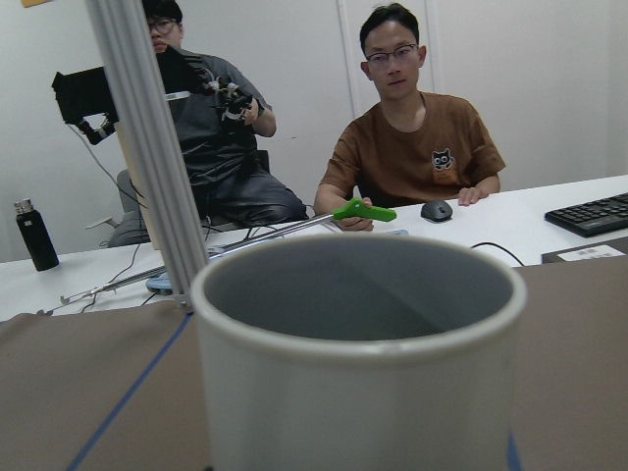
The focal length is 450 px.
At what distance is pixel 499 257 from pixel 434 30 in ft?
5.736

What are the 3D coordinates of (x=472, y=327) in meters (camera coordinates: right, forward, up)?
(0.035, 0.100, -0.021)

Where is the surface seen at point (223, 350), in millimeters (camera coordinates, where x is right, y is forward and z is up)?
(-20, 100, -26)

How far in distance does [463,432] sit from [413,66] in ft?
4.539

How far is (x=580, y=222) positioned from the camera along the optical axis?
94.1 cm

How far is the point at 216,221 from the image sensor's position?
5.422 ft

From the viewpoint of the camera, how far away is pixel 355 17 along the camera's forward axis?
7.505 ft

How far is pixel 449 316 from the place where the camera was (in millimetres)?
154

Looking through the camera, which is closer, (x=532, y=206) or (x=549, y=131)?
(x=532, y=206)

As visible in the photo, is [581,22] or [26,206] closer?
[26,206]

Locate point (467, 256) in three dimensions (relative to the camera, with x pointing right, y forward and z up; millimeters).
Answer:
(50, 148, -7)

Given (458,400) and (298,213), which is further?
(298,213)

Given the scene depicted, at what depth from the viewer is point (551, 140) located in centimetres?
238.9

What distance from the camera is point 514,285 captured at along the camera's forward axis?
0.455 ft

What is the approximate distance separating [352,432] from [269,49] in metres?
2.508

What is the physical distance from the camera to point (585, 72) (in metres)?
2.239

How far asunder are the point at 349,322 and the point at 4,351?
740 millimetres

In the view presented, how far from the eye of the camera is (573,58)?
2.229m

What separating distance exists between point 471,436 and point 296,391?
40 millimetres

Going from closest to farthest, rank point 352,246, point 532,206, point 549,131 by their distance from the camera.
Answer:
point 352,246, point 532,206, point 549,131

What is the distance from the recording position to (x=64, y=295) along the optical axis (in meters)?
1.182

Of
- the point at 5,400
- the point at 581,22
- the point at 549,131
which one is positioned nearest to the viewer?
the point at 5,400

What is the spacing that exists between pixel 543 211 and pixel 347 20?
5.346 ft
